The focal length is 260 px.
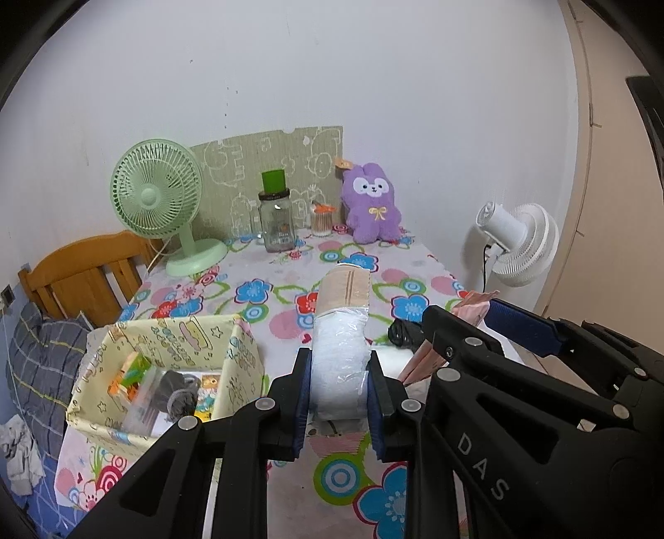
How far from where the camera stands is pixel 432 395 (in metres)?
0.065

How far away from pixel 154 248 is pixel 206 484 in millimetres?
757

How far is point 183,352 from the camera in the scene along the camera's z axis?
26.9 centimetres

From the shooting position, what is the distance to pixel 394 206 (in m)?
0.600

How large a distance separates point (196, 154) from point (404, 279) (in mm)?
603

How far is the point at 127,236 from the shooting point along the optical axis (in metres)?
0.561

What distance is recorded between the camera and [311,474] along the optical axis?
20.1cm

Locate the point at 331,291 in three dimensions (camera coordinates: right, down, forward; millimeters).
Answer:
(-2, 1, 135)

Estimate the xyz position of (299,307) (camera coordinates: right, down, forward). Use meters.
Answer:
(-0.057, 0.029, 0.415)

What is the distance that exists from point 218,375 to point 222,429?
0.729 feet

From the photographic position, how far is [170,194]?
0.388m

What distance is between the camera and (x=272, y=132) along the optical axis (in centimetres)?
54.8

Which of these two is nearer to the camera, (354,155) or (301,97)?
(301,97)

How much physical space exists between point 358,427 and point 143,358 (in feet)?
0.992

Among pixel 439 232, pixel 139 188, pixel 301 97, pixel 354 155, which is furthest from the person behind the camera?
pixel 439 232

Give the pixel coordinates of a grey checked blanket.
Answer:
(37,353)

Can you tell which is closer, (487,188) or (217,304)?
(217,304)

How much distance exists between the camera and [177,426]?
61mm
